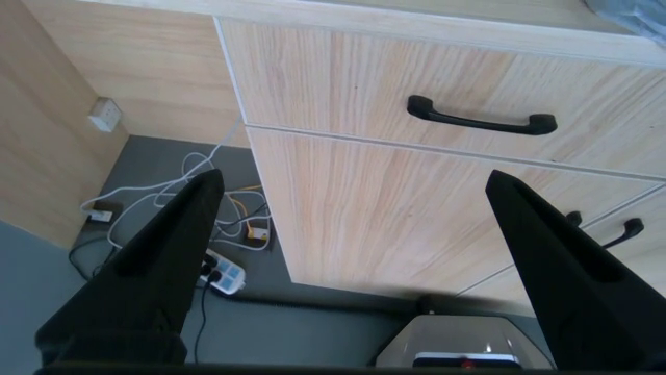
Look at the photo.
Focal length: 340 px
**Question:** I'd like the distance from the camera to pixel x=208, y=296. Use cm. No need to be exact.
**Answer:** 120

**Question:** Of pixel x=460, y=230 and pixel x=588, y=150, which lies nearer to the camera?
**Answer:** pixel x=588, y=150

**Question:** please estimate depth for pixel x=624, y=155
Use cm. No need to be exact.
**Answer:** 35

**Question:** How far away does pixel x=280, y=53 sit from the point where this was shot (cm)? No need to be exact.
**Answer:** 27

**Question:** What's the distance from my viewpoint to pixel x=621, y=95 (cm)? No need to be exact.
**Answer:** 28

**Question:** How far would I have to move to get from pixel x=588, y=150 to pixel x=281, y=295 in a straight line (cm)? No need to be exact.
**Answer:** 103

